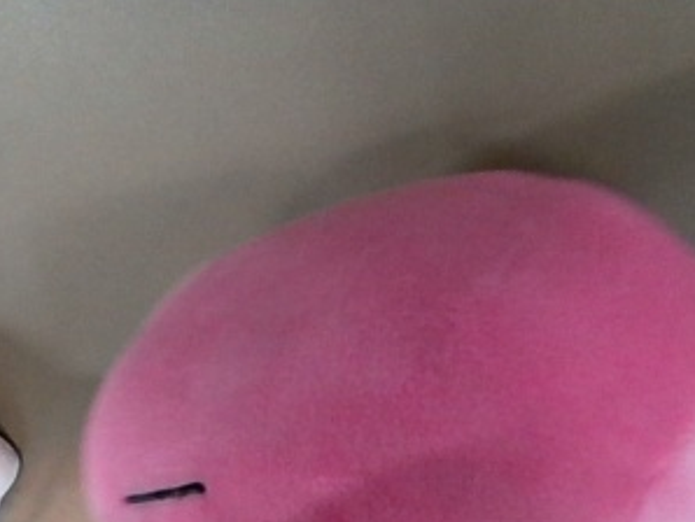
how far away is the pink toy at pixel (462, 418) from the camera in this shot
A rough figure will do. ~9 inches
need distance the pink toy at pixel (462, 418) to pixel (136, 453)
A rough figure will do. ~3 inches
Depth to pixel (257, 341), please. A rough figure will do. ~9 inches
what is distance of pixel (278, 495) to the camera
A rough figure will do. ~8 inches
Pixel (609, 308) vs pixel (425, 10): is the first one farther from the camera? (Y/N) N
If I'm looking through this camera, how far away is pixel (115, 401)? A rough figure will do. ~9 inches
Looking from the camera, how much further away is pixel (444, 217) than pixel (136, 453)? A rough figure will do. ~2 inches
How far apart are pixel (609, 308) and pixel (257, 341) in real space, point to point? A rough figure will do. ~4 inches
